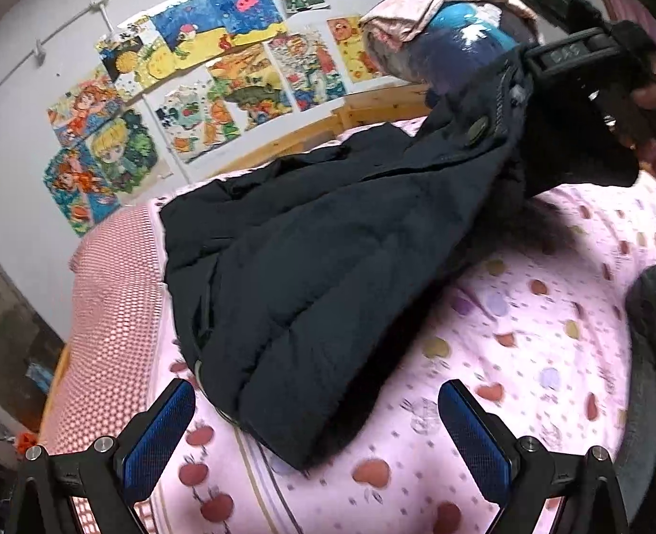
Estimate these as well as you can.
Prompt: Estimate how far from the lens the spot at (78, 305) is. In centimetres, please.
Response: 38.8 cm

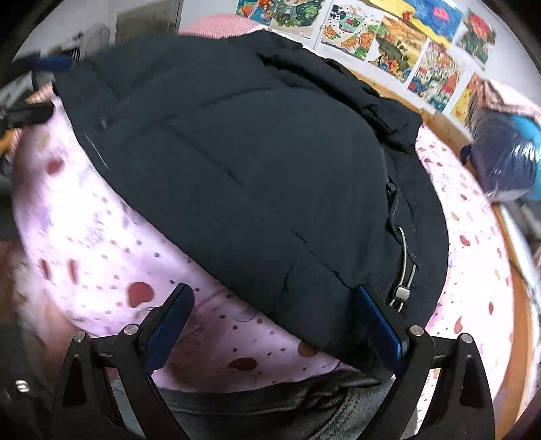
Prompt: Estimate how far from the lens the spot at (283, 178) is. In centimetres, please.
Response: 13.3 cm

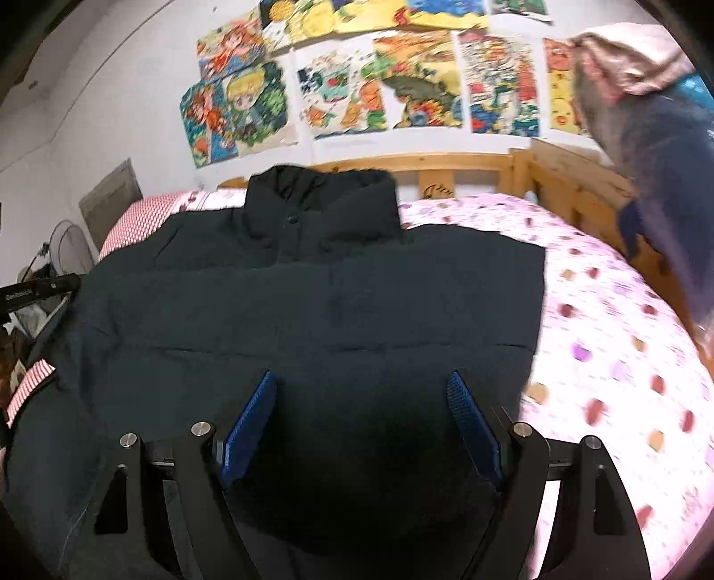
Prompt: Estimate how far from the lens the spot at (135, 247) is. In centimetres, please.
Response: 34.4 cm

